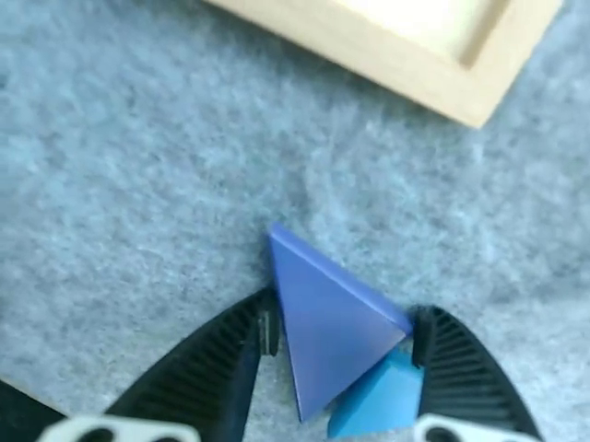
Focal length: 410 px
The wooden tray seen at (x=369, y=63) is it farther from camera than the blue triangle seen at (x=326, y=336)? no
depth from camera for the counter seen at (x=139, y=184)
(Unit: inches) Somewhere near 4.0 inches.
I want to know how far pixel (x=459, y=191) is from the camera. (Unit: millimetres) It's 99 millimetres away.
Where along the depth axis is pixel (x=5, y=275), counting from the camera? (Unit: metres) About 0.111 metres.
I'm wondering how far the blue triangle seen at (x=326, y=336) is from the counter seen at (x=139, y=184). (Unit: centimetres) My estimate is 5.9 centimetres.
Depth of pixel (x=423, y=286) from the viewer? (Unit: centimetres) Its depth is about 11.0 centimetres.
